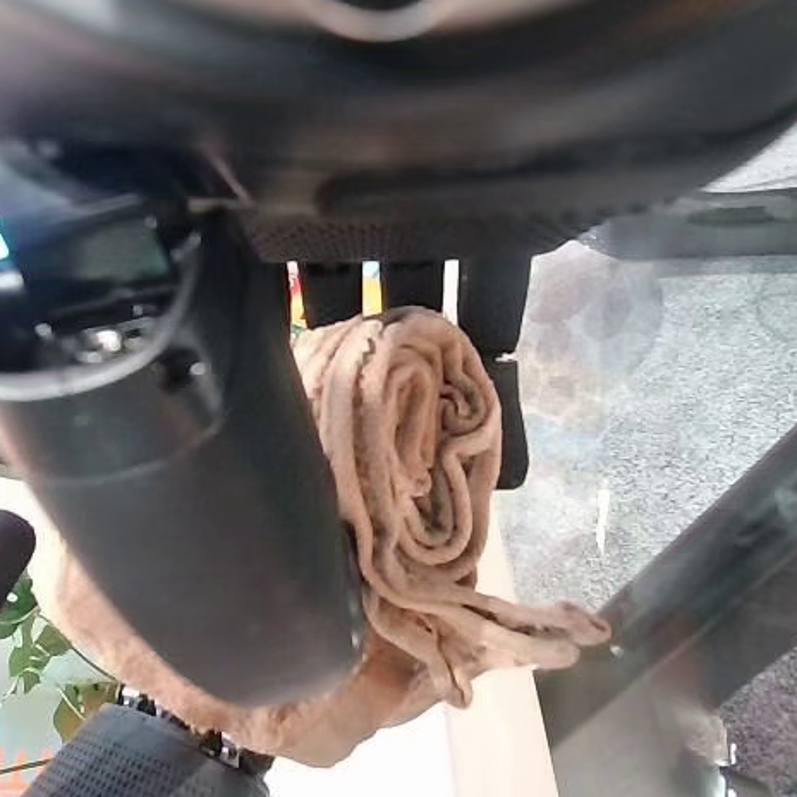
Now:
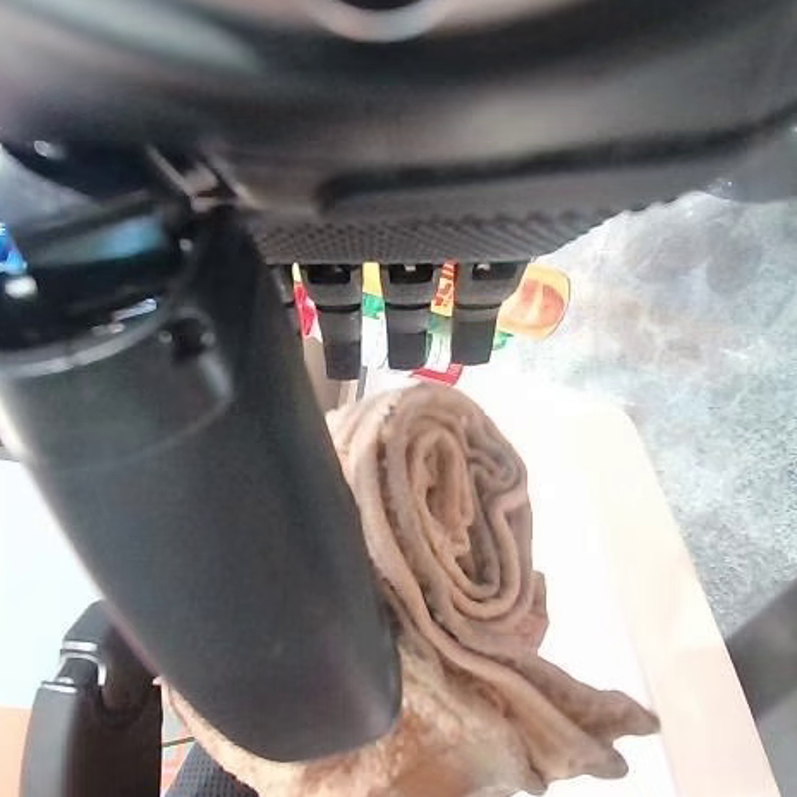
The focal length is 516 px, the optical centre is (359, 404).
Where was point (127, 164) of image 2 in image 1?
on the gripper
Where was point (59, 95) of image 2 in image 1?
on the gripper
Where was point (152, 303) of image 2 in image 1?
moved
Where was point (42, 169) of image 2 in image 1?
on the gripper
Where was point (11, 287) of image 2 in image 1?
on the gripper
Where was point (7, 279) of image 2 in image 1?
on the gripper
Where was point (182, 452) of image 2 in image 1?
on the gripper
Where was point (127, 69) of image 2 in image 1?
on the gripper
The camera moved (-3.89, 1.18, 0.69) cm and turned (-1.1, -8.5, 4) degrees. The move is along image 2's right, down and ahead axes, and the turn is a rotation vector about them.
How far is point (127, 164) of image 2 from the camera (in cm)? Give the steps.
Same point in image 1: it moves with the camera, so can't triangulate
Estimated depth ≈ 5.6 cm
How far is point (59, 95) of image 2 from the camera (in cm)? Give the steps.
Same point in image 1: it moves with the camera, so can't triangulate
Estimated depth ≈ 4.9 cm
